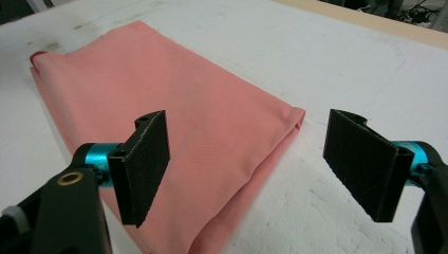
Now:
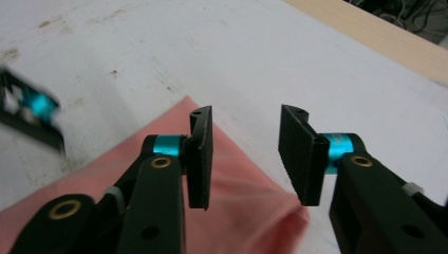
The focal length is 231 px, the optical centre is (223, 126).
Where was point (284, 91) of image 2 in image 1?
[273, 46]
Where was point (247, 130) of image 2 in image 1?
[248, 69]
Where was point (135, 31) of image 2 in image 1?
[152, 24]
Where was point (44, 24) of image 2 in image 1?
[78, 27]
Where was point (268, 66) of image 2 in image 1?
[259, 34]
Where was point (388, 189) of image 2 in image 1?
on the gripper
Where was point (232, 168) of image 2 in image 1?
[240, 89]
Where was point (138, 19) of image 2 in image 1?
[154, 18]
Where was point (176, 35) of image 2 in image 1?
[185, 24]
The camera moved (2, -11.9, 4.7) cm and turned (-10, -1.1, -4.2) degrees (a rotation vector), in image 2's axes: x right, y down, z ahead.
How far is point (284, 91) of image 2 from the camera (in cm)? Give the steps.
Match in image 1: (273, 46)
Lens distortion: small
Corrected for the turn = (273, 46) rotated by (10, 1.1, 4.2) degrees = (290, 1)
Disparity in y = 1 - 91 = -90 px
Pixels from centre = 1 - 126 = -125 px
Depth = (focal length × move down - pixels from centre × move ahead) / disparity = (231 × (-11.9) - (-125) × 4.7) / (-90) = (-2748.9 - (-587.5)) / (-90) = -2161.4 / (-90) = 24.0 cm
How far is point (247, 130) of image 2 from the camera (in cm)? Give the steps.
Match in image 1: (248, 69)
Lens distortion: small
Corrected for the turn = (248, 69) rotated by (10, 1.1, 4.2) degrees = (260, 26)
Disparity in y = 26 - 130 = -104 px
Pixels from centre = 26 - 126 = -100 px
Depth = (focal length × move down - pixels from centre × move ahead) / disparity = (231 × (-11.9) - (-100) × 4.7) / (-104) = (-2748.9 - (-470)) / (-104) = -2278.9 / (-104) = 21.9 cm
